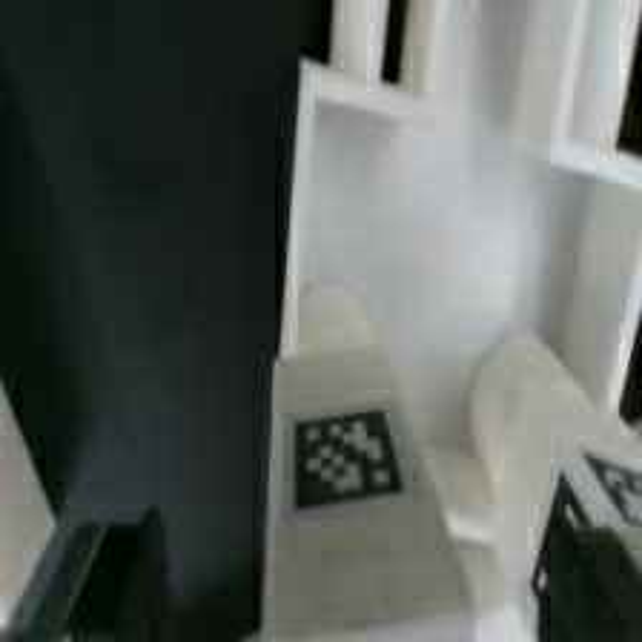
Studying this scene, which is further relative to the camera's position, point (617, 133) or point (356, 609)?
point (617, 133)

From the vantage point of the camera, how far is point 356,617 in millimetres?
65

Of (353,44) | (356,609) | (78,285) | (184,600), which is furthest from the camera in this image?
(184,600)

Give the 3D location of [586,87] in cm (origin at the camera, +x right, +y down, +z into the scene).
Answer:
(8.1, -4.0, 14.1)

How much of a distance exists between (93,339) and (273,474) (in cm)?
9.4

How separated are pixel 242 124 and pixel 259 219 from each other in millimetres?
18

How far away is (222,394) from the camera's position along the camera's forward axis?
0.159 meters

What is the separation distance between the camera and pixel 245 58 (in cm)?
13.8

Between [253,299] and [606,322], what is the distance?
0.111 m

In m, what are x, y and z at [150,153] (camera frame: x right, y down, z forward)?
(-0.055, -0.029, 0.142)

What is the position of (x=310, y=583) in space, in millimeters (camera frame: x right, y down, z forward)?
(-2, 23, 69)

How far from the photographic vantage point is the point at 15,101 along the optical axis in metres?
0.137

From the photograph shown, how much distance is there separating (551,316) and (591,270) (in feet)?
0.052

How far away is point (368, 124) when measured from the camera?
0.143 m

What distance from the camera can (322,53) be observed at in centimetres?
13.9

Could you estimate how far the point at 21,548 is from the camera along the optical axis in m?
0.152

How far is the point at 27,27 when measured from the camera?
0.438 feet

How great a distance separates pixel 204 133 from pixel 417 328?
79 mm

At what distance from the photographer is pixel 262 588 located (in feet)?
0.572

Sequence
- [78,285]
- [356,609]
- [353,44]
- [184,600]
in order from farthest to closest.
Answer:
1. [184,600]
2. [78,285]
3. [353,44]
4. [356,609]

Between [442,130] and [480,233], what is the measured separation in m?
0.024

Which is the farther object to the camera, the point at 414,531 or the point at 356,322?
the point at 356,322

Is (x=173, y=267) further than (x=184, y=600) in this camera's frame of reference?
No
